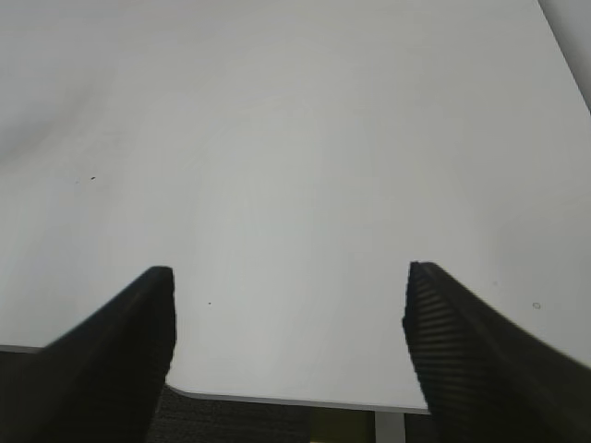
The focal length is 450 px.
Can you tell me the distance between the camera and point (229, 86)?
1.647ft

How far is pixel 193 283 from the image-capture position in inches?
14.44

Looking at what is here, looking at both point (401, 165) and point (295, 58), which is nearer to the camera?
point (401, 165)

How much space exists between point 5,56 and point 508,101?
56.7 centimetres

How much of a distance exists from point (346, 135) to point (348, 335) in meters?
0.21

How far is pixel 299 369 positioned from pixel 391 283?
10.1 centimetres

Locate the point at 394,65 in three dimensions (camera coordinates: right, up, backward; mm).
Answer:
(112, 161, -527)

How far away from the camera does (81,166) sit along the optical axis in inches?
17.08

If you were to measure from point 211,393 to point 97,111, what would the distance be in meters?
0.32

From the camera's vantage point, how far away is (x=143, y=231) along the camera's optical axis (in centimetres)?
39.4

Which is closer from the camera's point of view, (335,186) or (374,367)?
(374,367)

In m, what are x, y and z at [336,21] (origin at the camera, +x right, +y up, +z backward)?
(0.049, 0.231, -0.575)

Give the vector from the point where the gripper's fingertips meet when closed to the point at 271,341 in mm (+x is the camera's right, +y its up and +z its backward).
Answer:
(-18, -78, -220)

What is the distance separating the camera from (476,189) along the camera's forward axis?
42.7 cm

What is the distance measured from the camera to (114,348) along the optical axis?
8.4 centimetres

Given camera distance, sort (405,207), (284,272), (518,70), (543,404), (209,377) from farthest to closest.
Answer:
(518,70), (405,207), (284,272), (209,377), (543,404)

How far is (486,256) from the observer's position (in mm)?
387

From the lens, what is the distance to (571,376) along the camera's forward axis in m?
0.07

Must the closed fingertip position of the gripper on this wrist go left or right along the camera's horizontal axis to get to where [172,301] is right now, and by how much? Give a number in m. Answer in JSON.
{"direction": "left", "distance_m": 0.031}

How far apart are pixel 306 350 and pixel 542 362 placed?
0.28 m

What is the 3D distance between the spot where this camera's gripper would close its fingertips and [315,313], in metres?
0.24

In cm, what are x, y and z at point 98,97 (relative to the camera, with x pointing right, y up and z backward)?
(-21.3, 11.5, -48.7)

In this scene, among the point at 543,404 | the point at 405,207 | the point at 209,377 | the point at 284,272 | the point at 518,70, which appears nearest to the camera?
the point at 543,404

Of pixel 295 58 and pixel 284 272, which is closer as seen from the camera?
pixel 284 272

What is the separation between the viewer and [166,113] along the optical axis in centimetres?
47.6

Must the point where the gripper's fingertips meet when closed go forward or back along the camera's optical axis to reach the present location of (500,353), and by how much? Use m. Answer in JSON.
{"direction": "back", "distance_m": 0.043}

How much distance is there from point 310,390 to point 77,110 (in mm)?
366
